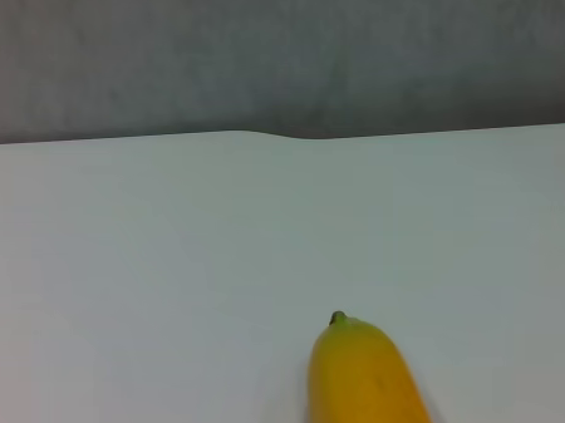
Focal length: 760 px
Prompt: Is the surface at (x=559, y=83) farther from the camera than the surface at (x=408, y=340), or is it the other way around?
Response: The surface at (x=559, y=83).

Prompt: Looking at this photo, is the surface at (x=133, y=270) or the surface at (x=412, y=123) farther from where the picture was taken?
Response: The surface at (x=412, y=123).

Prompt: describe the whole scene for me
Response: A plain white surface fills most of the view, with a dark grey area behind it at the top. A yellow-orange, fruit-like object with a small greenish tip pokes in at the bottom, right of center. The rest of the surface is empty.

Prompt: Please tell me the depth of the surface at (x=497, y=65) as seen from the camera.
Response: Approx. 51.1 cm.

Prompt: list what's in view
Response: A yellow-orange fruit-like object with a greenish tip, a white surface and a dark grey background.

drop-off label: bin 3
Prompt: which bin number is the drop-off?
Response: The drop-off is bin 3.

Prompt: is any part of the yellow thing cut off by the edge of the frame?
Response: Yes, its lower part runs out of the bottom of the frame.

Prompt: Which is farther out, the surface at (x=522, y=137) or the table at pixel (x=60, y=261)?
Response: The surface at (x=522, y=137).

